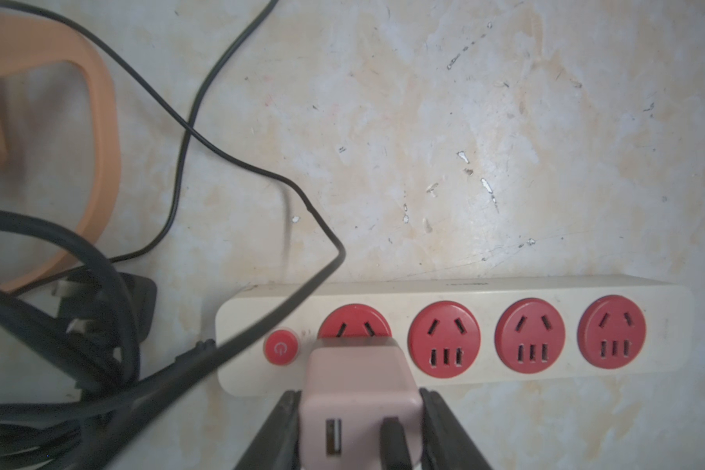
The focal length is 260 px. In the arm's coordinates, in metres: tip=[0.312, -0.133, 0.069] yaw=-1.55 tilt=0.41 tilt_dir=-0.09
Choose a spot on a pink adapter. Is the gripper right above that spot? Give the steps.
Pink adapter: pixel (358, 378)
Going straight down, the gripper lands at: (353, 399)
Offset right in the image ≈ 0.001 m
Offset up in the image ≈ 0.010 m
Image right, in the arm's axes = (cos(yaw), sin(yaw)) = (cos(-1.55), sin(-1.55)) = (0.021, -1.000)
Image up, in the arm's axes = (-sin(yaw), cos(yaw)) = (1.000, 0.021)
Move = offset right * image right + offset up * image up = 0.001 * (0.021, -1.000) + 0.010 * (1.000, 0.021) = (0.010, -0.001) m
Target = tip + move = (0.312, -0.133) + (0.010, -0.001) = (0.322, -0.134) m
Length of the move = sqrt(0.010^2 + (-0.001)^2) = 0.010 m
Lined up (within 0.02 m)? 0.010 < 0.02, so yes
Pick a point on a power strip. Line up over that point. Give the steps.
Power strip: pixel (492, 290)
Going straight down, the gripper lands at: (353, 399)
Offset right in the image ≈ 0.073 m
Offset up in the image ≈ 0.028 m
Image right, in the arm's axes = (cos(yaw), sin(yaw)) = (cos(-1.55), sin(-1.55)) = (0.021, -1.000)
Image up, in the arm's axes = (-sin(yaw), cos(yaw)) = (1.000, 0.021)
Move = offset right * image right + offset up * image up = 0.073 * (0.021, -1.000) + 0.028 * (1.000, 0.021) = (0.030, -0.072) m
Target = tip + move = (0.312, -0.133) + (0.030, -0.072) = (0.342, -0.205) m
Length of the move = sqrt(0.030^2 + (-0.072)^2) = 0.078 m
Lined up to begin with (within 0.02 m)? 0.078 >= 0.02, so no
